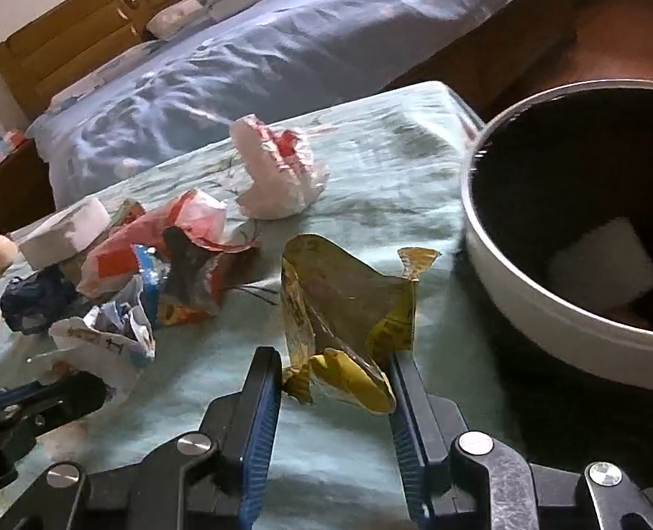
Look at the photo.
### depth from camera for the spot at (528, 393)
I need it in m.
0.16 metres

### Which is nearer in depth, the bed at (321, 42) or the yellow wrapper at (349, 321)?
The yellow wrapper

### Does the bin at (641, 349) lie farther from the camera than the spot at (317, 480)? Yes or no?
No

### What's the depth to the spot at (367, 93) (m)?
0.83 metres

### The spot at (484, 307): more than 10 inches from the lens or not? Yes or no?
No

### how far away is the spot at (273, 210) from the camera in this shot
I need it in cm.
29 centimetres

